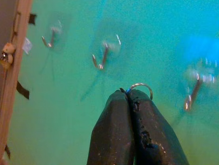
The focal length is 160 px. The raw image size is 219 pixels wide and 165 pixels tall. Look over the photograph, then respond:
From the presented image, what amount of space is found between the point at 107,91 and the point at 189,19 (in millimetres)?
117

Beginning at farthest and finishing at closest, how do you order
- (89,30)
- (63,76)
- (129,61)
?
1. (63,76)
2. (89,30)
3. (129,61)

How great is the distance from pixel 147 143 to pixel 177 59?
11.0 cm

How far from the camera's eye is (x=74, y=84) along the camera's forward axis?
23.9 centimetres

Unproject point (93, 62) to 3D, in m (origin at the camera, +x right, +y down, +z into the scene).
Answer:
(-0.021, -0.026, 0.213)

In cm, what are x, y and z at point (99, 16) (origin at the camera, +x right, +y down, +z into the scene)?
(-1.3, -8.6, 20.7)

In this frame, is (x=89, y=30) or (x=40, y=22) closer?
(x=89, y=30)

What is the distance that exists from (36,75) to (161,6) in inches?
9.94

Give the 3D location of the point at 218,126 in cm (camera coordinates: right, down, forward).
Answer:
(8.9, 3.6, 12.8)

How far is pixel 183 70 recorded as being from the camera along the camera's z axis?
0.472ft

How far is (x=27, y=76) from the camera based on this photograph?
0.330 meters

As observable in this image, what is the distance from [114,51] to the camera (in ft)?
0.631

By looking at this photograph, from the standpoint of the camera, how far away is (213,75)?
130mm

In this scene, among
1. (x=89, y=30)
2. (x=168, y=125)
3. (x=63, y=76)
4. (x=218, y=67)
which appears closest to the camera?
(x=168, y=125)

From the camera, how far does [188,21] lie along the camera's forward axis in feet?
0.464

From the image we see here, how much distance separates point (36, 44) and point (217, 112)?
305 mm

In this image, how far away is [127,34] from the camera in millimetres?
182

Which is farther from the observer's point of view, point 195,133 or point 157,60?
point 157,60

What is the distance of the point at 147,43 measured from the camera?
166 millimetres

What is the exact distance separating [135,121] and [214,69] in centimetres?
10.0

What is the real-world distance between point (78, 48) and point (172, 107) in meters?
0.152

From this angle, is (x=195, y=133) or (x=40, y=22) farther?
(x=40, y=22)

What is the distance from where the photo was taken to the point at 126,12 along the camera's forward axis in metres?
0.182
